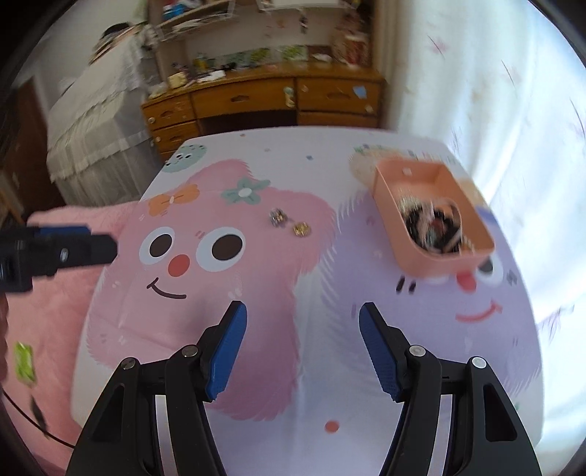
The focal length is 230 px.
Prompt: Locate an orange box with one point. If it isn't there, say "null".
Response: (439, 261)

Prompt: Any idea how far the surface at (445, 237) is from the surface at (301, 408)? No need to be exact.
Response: It comes to 256 mm.

